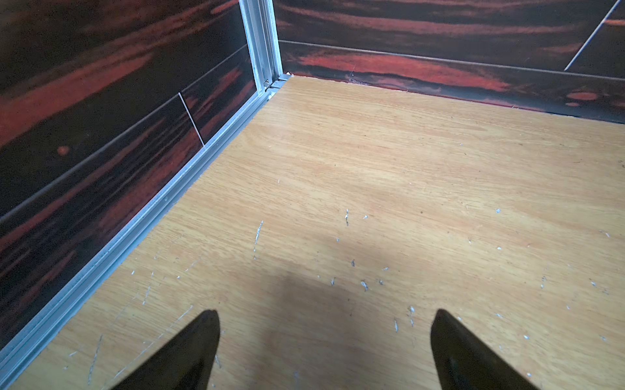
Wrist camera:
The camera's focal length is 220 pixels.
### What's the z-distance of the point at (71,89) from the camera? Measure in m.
0.192 meters

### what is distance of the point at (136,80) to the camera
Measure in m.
0.237 meters

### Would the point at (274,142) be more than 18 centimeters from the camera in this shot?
yes

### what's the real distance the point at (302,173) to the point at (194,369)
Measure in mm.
194 millimeters

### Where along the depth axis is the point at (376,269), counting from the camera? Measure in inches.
7.2 inches

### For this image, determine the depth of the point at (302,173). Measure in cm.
25.1 centimeters

